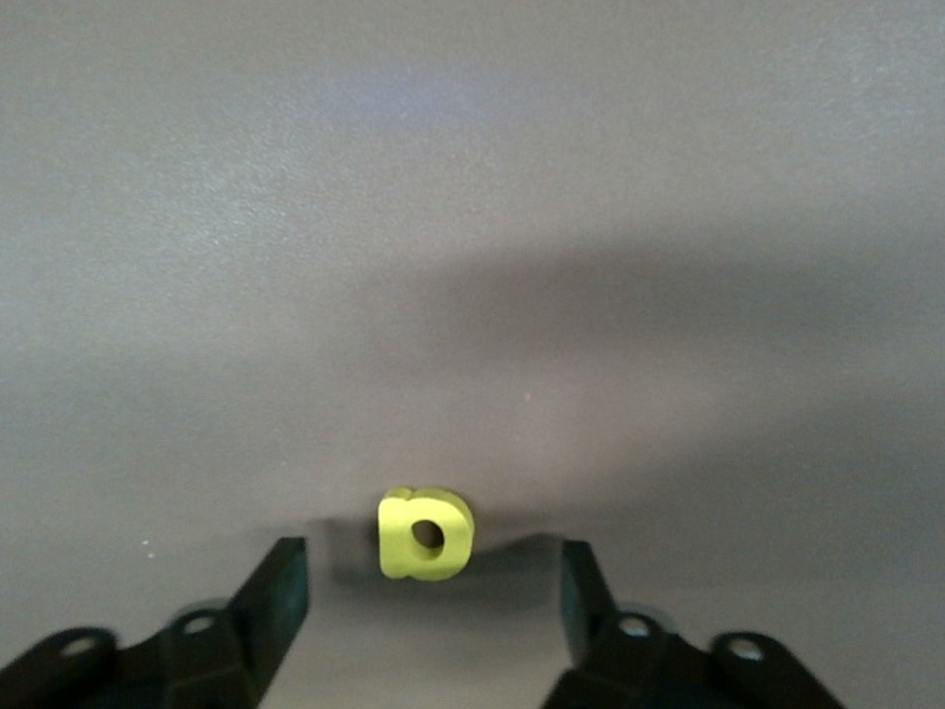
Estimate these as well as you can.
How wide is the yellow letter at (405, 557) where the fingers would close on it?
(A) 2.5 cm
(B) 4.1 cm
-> A
